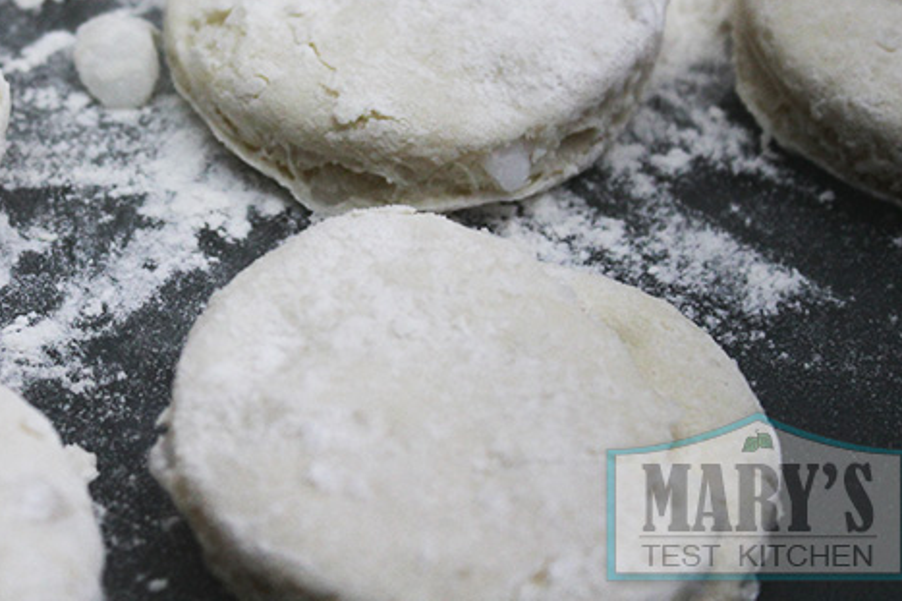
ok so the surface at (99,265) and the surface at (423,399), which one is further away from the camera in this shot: The surface at (99,265).
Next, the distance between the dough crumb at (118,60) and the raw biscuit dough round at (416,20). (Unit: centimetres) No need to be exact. About 4 centimetres.
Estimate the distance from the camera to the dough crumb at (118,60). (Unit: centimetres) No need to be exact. About 27 centimetres.
